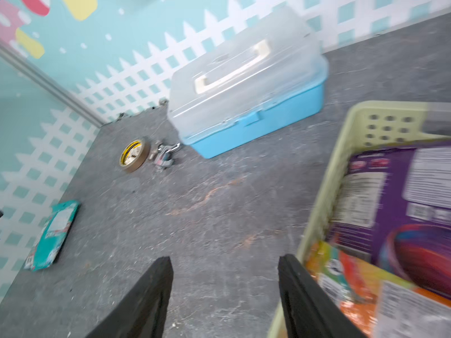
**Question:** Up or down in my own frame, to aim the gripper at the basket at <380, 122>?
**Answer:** up

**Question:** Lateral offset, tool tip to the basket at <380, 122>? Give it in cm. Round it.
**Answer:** right by 18

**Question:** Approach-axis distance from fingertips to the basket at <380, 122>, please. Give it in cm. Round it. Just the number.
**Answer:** 16

